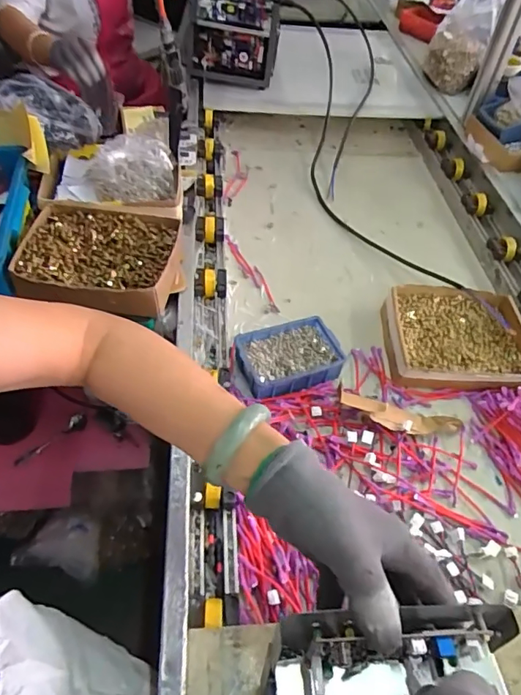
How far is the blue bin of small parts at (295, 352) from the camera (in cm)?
75.3
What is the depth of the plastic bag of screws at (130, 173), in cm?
83.7
